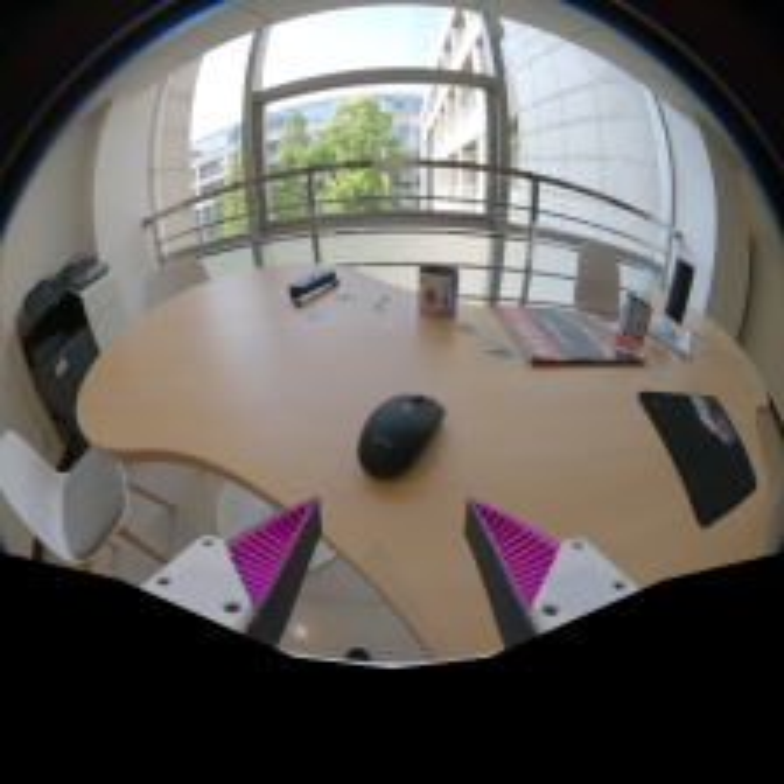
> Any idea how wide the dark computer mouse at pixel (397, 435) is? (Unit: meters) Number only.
0.059
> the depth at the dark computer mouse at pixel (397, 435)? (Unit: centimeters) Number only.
27.1
